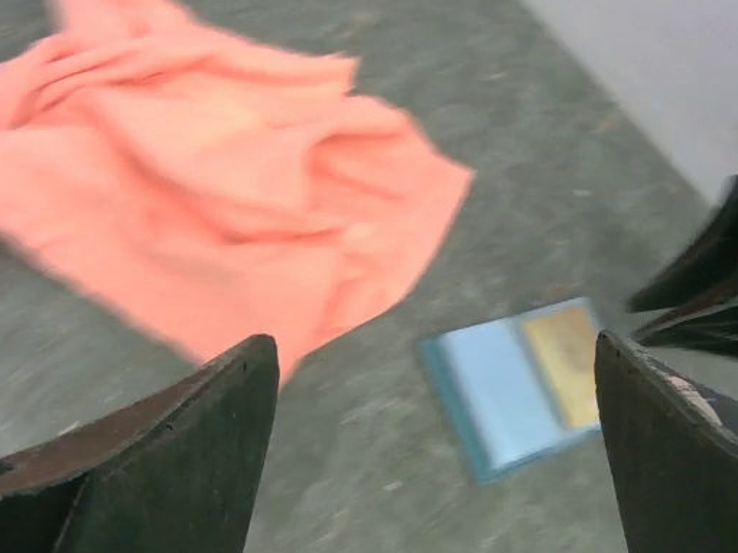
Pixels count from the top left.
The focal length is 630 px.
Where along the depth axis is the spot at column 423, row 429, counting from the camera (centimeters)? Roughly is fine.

It's roughly 41 cm from the lens.

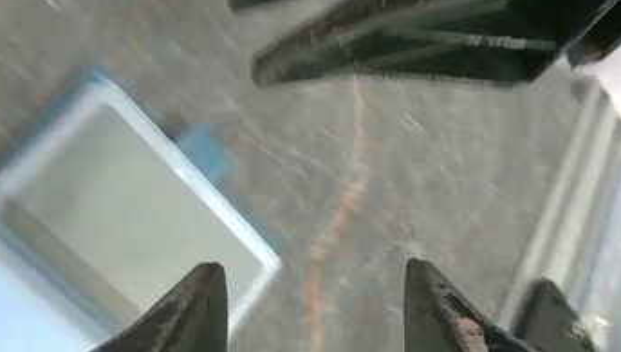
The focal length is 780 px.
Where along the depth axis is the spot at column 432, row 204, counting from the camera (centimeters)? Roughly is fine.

It's roughly 42 cm from the lens.

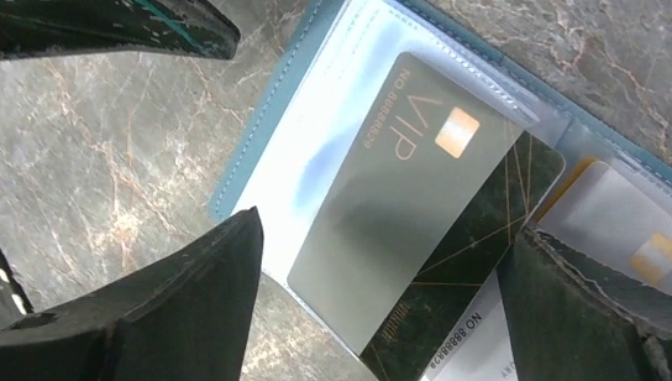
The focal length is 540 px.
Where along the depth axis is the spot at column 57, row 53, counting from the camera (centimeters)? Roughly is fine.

It's roughly 15 cm from the lens.

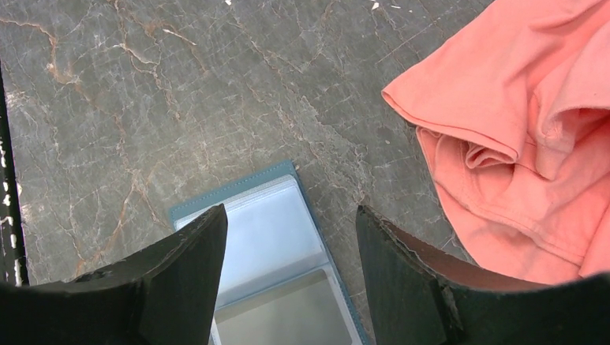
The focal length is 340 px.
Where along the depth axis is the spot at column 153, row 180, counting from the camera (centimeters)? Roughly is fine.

It's roughly 27 cm from the lens.

